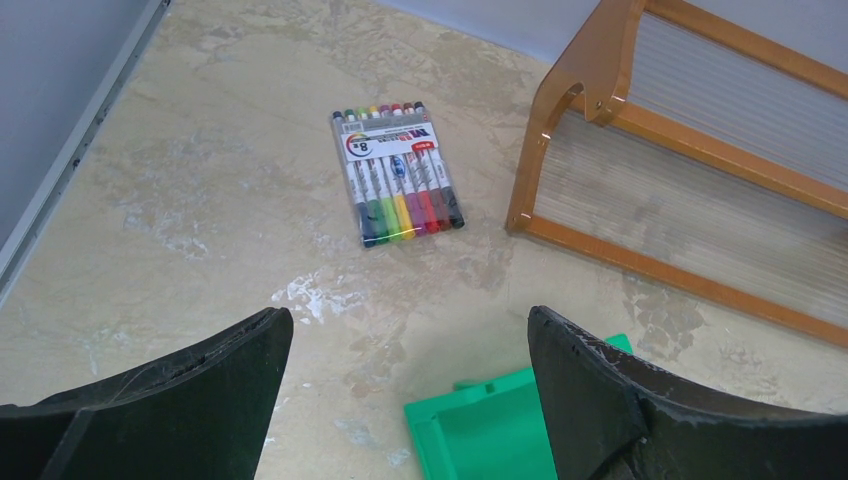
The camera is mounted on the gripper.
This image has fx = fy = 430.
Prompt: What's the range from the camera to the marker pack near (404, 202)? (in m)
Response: 0.406

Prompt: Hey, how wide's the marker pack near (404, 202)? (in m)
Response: 0.097

